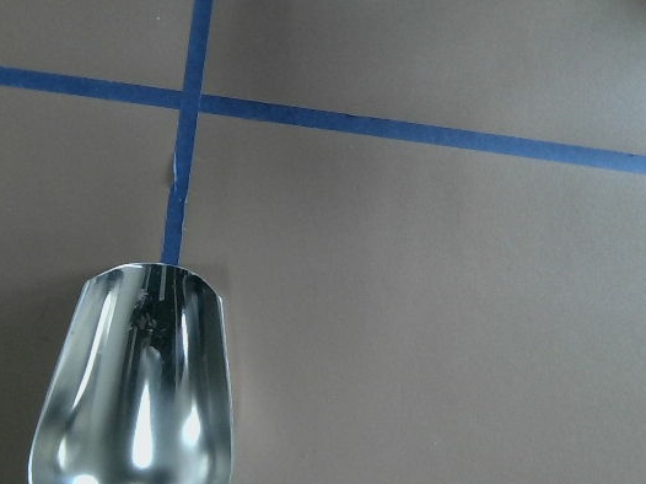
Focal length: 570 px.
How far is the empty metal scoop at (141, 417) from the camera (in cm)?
28.2
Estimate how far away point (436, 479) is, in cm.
32.2
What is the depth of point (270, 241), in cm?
31.4
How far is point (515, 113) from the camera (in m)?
0.32
